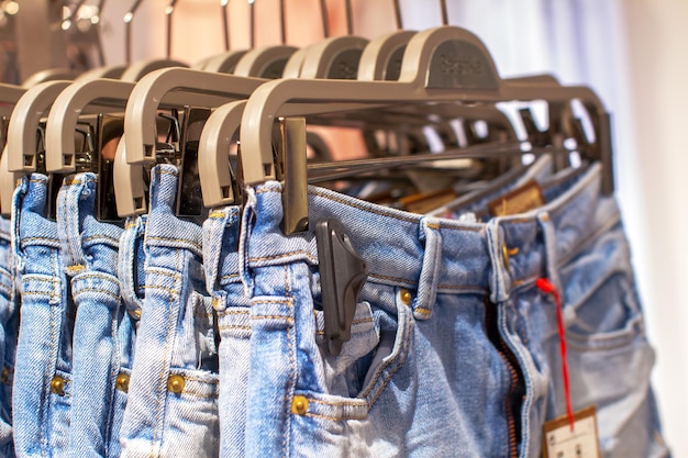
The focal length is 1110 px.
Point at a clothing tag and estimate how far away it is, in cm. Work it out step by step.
Position in the image: (518, 200)
Edge pixels: (490, 210), (541, 192)
Apparent size = √((541 − 490)² + (210 − 192)²) = 54 px
Physical size ≈ 4.6 cm
Depth = focal length × physical size / apparent size = 1110 × 4.6 / 54 = 94.6 cm
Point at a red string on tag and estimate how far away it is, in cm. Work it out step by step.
Position in the image: (559, 320)
Edge pixels: (548, 280), (573, 429)
Apparent size = √((573 − 548)² + (429 − 280)²) = 151 px
Physical size ≈ 12.1 cm
Depth = focal length × physical size / apparent size = 1110 × 12.1 / 151 = 88.9 cm
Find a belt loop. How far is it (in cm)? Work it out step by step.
Position in the image: (245, 239)
Edge pixels: (244, 294), (248, 187)
Apparent size = √((248 − 244)² + (294 − 187)²) = 107 px
Physical size ≈ 6.8 cm
Depth = focal length × physical size / apparent size = 1110 × 6.8 / 107 = 70.5 cm
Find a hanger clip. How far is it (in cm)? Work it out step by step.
Position in the image: (339, 281)
Edge pixels: (335, 220), (341, 350)
Apparent size = √((341 − 335)² + (350 − 220)²) = 130 px
Physical size ≈ 8.3 cm
Depth = focal length × physical size / apparent size = 1110 × 8.3 / 130 = 70.9 cm
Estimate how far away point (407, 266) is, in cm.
77.8
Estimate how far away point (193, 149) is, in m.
0.744
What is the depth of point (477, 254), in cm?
83.3
